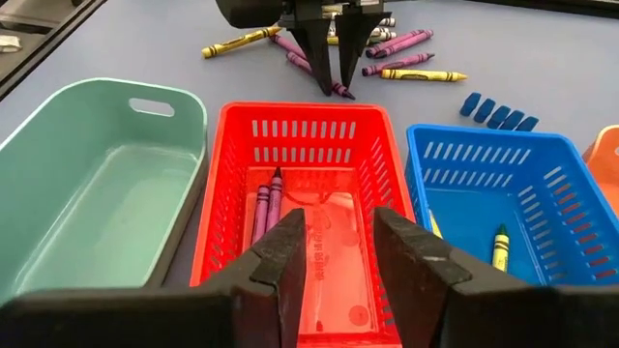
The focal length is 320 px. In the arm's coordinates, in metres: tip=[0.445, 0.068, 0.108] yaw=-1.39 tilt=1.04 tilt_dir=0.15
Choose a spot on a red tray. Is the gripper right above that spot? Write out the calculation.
Red tray: pixel (301, 165)
Where the gripper would land: (317, 311)
Error right in the picture ≈ -0.012 m
Error up in the picture ≈ 0.107 m
Picture right, in the arm's axes = (cos(yaw), sin(yaw)) = (cos(-1.39), sin(-1.39)) = (0.180, -0.984)
Picture up, in the arm's axes = (-sin(yaw), cos(yaw)) = (0.984, 0.180)
Move = error right × picture right + error up × picture up = -0.012 × (0.180, -0.984) + 0.107 × (0.984, 0.180) = (0.103, 0.031) m
Target = tip + move = (0.445, 0.068) + (0.103, 0.031) = (0.548, 0.099) m
Distance to move = √(0.103² + 0.031²) = 0.108 m
Lined up (within 0.02 m)? 0.108 ≥ 0.02, so no
